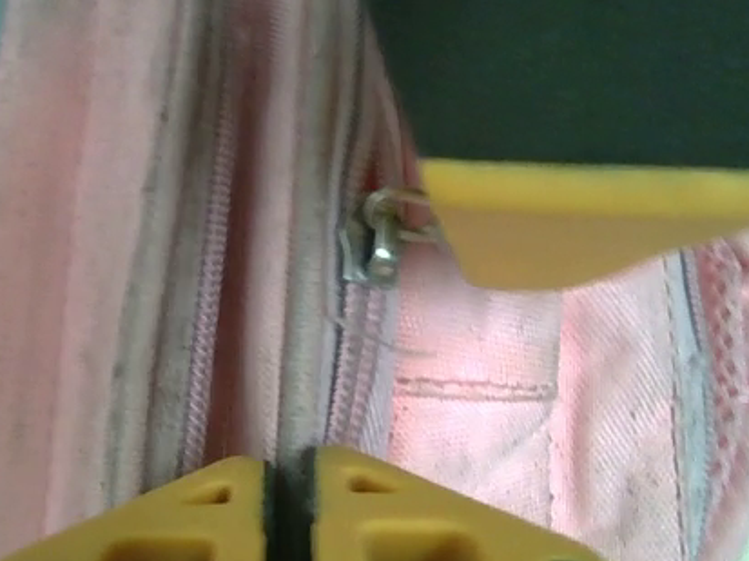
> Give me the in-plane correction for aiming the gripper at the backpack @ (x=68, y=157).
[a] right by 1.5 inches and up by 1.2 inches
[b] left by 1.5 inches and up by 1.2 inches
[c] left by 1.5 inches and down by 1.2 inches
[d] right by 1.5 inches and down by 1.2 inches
[b]
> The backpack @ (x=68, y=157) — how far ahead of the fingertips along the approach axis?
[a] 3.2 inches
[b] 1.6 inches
[b]
